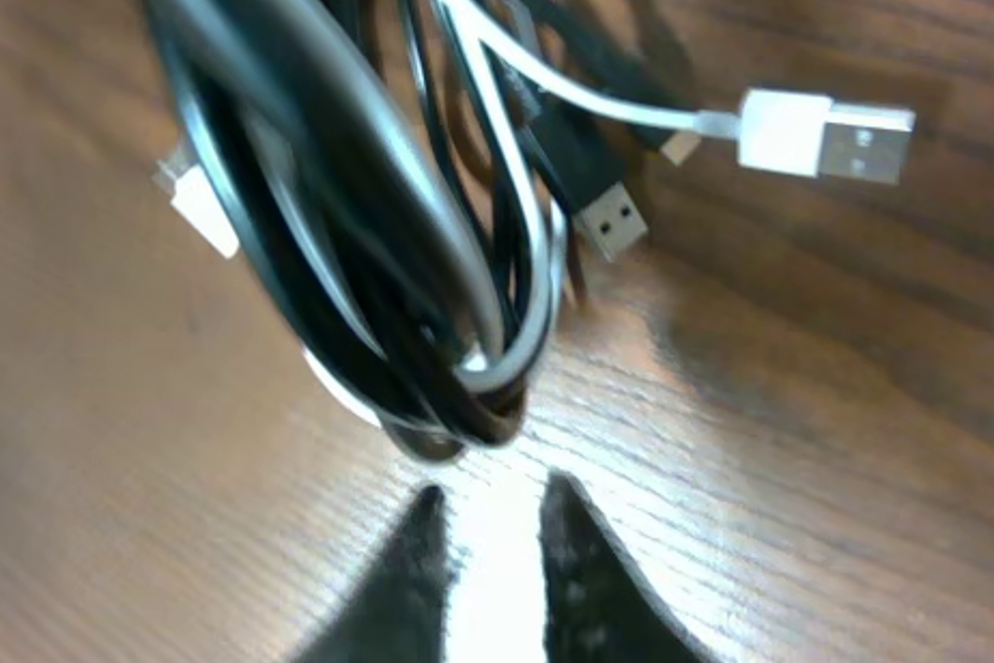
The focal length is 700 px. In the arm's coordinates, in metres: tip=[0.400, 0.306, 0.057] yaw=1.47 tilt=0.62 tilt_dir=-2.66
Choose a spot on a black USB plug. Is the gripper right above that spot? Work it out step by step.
Black USB plug: pixel (575, 158)
Spot straight below the gripper: (586, 482)
Gap right in the picture ≈ 0.003 m
Gap up in the picture ≈ 0.067 m
Picture right, in the arm's axes = (cos(yaw), sin(yaw)) = (cos(1.47), sin(1.47)) = (0.101, 0.995)
Picture up, in the arm's axes = (-sin(yaw), cos(yaw)) = (-0.995, 0.101)
Move = gap right * picture right + gap up * picture up = 0.003 * (0.101, 0.995) + 0.067 * (-0.995, 0.101) = (-0.066, 0.010) m
Goal = tip + move = (0.400, 0.306) + (-0.066, 0.010) = (0.334, 0.316) m
Distance to move = sqrt((-0.066)^2 + 0.010^2) = 0.067 m
Lined up (within 0.02 m)? 0.067 >= 0.02, so no
